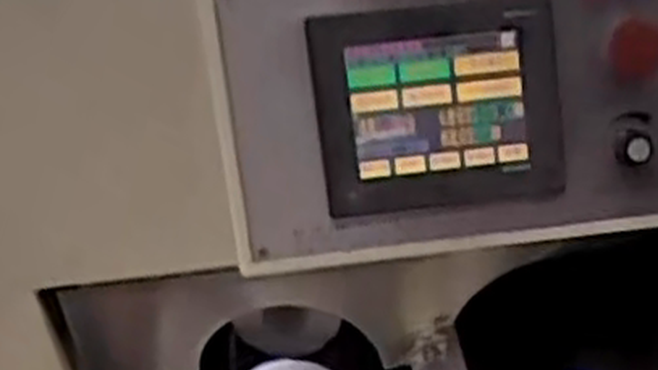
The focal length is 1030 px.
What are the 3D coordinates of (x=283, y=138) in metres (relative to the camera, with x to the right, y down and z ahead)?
(-0.028, -0.030, 0.680)

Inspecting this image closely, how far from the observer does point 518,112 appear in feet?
2.190

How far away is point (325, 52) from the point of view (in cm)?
65.8

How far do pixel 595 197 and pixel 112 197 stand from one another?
344 mm

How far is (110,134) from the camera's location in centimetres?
75.3

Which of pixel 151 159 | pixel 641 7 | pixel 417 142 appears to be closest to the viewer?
pixel 641 7

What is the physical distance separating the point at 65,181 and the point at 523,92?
33.0 cm

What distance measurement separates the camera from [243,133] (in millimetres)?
684

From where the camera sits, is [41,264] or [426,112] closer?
[426,112]

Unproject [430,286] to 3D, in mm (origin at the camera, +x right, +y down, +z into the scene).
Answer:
(78, 78, 788)

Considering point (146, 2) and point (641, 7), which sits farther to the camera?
point (146, 2)

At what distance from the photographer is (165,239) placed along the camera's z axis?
0.776 meters

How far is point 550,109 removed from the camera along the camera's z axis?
2.190 feet

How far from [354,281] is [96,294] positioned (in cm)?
19.4

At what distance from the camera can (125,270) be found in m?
0.784

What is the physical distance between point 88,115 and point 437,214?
0.251m

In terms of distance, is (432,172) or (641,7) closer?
(641,7)

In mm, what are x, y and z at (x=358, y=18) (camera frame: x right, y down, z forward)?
(19, -103, 652)

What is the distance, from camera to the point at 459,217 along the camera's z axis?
0.686 meters

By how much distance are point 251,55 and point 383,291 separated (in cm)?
22.4

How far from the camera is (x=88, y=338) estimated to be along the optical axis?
831 millimetres

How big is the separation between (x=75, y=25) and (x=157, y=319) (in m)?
0.241

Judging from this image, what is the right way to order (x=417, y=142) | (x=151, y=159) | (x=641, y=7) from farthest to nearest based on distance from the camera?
(x=151, y=159) > (x=417, y=142) > (x=641, y=7)
